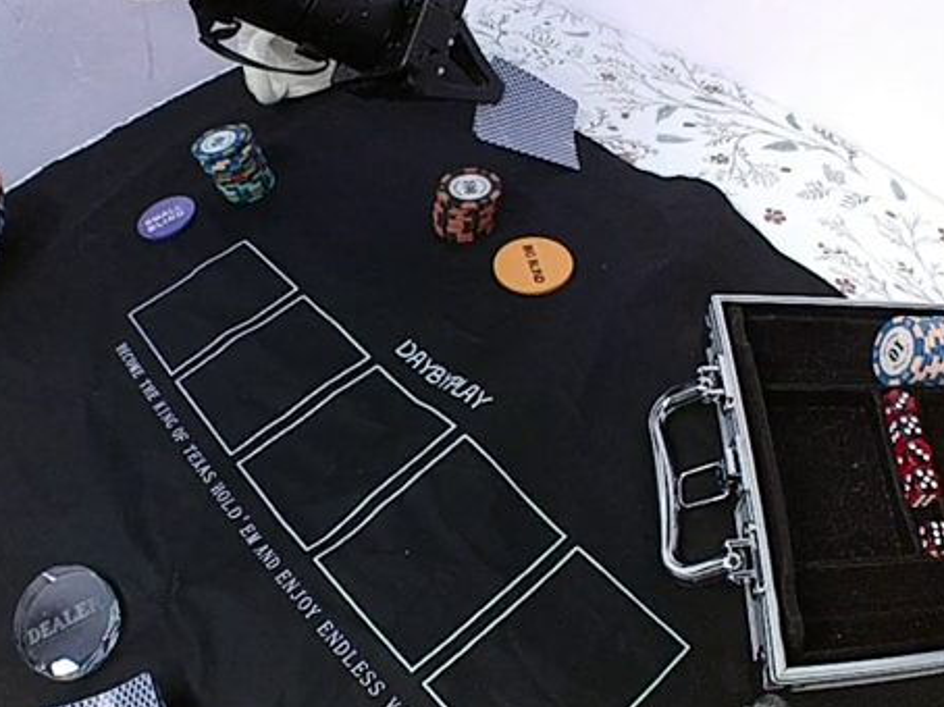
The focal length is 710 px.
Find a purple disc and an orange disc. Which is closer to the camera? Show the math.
Purple disc: pixel (169, 217), depth ≈ 49.4 cm
Orange disc: pixel (535, 265), depth ≈ 42.3 cm
Depths: 42.3 < 49.4
Closer to the camera: orange disc
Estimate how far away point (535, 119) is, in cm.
47.1
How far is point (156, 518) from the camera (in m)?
0.346
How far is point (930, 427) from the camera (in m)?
0.313
